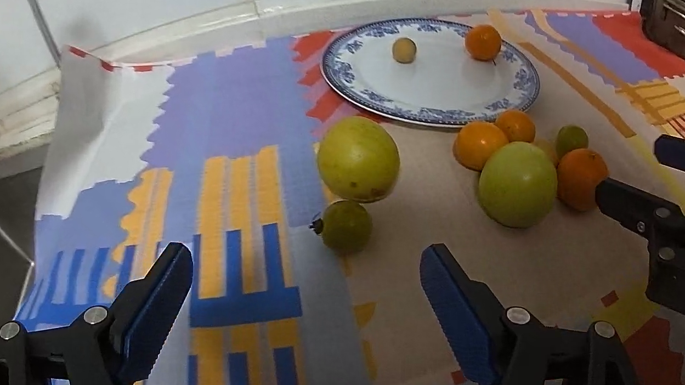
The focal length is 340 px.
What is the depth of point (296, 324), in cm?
15.3
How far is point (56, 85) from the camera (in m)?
0.379
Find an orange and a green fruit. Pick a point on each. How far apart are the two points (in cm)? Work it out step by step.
Orange: at (478, 139), depth: about 19.6 cm
Green fruit: at (359, 162), depth: about 18.0 cm
Gap in the image plane: about 8.3 cm
Depth gap = 19.6 - 18.0 = 1.6 cm
Distance = sqrt(gap in the image plane^2 + depth gap^2) = sqrt(8.3^2 + 1.6^2) = 8.5 cm
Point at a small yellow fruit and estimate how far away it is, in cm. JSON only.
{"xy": [405, 47], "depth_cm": 31.6}
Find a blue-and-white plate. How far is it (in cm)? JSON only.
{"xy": [447, 90], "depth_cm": 28.1}
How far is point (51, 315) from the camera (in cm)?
16.2
